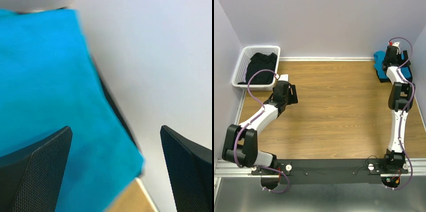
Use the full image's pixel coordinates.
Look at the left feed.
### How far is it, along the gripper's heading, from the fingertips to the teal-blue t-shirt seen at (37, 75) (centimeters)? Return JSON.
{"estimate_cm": 4.7}

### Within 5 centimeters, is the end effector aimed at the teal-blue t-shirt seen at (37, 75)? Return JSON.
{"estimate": false}

